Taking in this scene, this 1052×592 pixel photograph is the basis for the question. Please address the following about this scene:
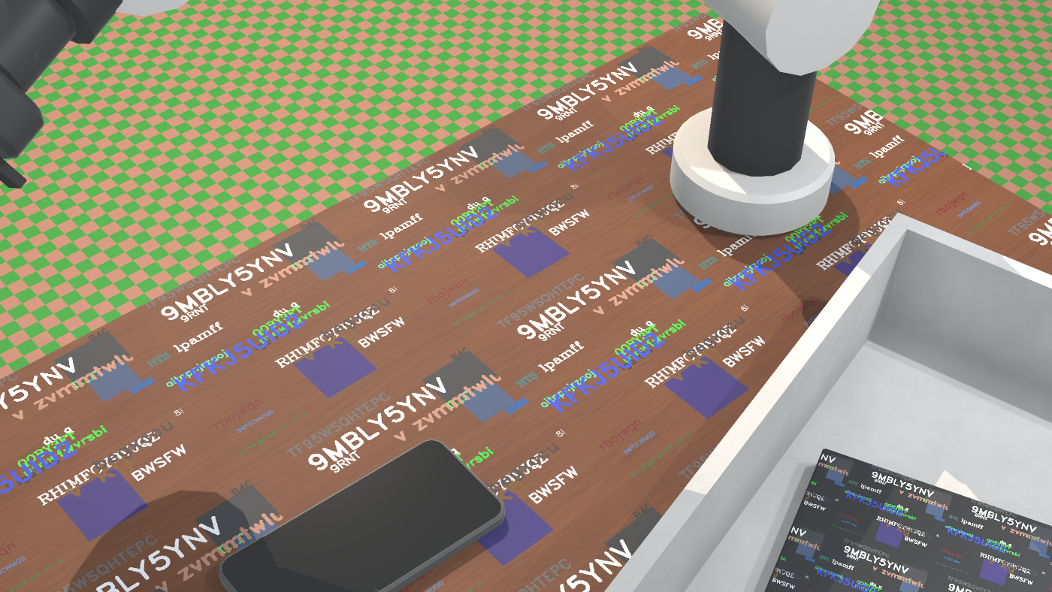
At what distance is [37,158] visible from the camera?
6.430 feet

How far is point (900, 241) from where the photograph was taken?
2.760 feet

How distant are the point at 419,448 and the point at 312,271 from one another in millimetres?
170

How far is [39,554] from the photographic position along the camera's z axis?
0.761 meters

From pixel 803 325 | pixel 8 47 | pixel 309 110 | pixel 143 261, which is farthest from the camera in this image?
pixel 309 110

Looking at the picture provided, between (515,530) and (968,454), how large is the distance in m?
0.260

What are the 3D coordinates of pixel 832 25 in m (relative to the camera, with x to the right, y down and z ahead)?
(0.180, -0.159, 0.852)

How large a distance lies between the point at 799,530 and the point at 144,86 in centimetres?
155.3

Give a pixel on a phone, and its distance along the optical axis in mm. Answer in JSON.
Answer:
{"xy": [373, 530], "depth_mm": 765}

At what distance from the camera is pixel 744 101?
90.2 centimetres

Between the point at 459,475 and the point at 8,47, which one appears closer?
the point at 8,47

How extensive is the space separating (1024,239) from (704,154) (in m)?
0.217

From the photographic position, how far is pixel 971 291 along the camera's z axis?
84.2 centimetres

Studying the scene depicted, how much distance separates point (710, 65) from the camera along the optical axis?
108.6 cm

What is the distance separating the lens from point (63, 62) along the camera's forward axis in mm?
2120

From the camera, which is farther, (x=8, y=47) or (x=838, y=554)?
(x=838, y=554)

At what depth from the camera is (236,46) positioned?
7.069 feet

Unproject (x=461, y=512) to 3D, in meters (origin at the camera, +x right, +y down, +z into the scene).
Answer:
(-0.035, 0.116, 0.774)
